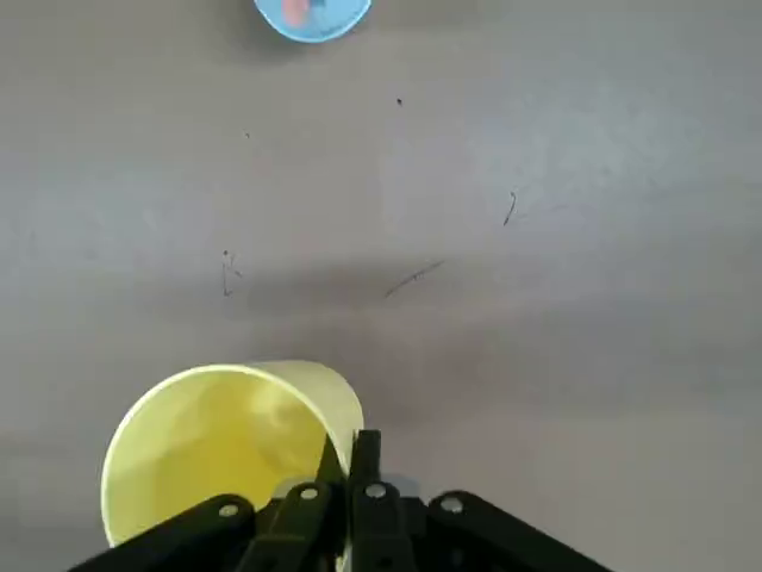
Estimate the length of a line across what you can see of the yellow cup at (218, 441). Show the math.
Actual size: about 8.6 cm
Endpoints: (102, 469), (360, 407)
Size in pixels = sqrt((360 - 102)^2 + (469 - 407)^2) = 265 px
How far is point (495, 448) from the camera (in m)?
0.312
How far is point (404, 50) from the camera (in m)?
0.283
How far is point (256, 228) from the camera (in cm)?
31.5
